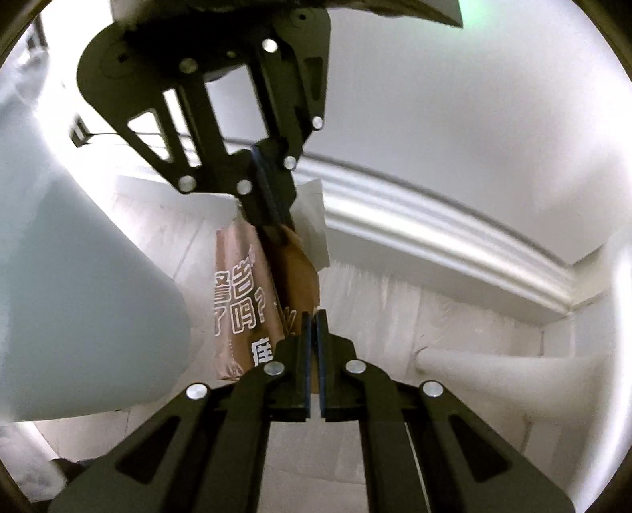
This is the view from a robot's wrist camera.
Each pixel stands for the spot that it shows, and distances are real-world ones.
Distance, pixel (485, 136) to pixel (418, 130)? 5.4cm
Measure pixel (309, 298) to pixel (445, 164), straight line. 15.2cm
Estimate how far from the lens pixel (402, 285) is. 34.4cm
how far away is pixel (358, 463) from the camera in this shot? 25.3cm
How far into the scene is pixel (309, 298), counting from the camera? 14.2cm
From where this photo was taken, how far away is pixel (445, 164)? 17.3cm
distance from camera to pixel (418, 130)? 15.5cm
